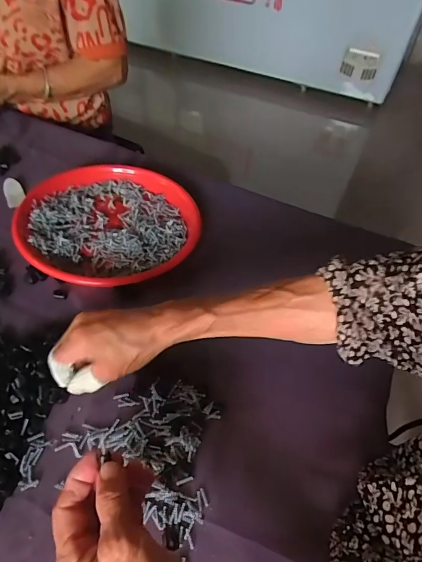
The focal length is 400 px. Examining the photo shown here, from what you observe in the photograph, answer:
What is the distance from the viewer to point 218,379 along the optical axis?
411 millimetres

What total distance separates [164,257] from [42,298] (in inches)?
6.31

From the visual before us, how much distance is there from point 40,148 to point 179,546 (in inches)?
23.92

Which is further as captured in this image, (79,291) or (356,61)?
(356,61)

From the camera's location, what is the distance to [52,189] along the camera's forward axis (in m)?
0.57

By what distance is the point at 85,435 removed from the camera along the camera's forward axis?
357mm

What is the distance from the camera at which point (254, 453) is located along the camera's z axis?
0.37 metres

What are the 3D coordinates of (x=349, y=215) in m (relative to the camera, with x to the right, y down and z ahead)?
(0.722, -0.337, 2.182)

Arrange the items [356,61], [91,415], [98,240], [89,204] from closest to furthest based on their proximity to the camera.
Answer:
[91,415] → [98,240] → [89,204] → [356,61]

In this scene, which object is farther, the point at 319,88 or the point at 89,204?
the point at 319,88

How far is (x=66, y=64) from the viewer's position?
0.70 m

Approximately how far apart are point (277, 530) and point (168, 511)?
3.66 inches

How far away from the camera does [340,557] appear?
11.46 inches

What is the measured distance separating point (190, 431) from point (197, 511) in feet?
0.23

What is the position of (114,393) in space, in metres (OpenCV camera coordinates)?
(-0.098, 0.114, 0.391)

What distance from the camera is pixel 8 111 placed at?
28.10 inches

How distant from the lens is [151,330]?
0.35 metres

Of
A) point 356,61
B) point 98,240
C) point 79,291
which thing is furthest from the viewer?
point 356,61

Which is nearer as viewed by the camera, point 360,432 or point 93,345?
point 93,345

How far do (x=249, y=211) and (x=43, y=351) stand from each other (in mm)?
364

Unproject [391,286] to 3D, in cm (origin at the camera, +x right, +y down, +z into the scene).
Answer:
(14.6, 0.6, 33.4)

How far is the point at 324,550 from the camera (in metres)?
0.31

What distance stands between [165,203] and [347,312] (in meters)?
0.35
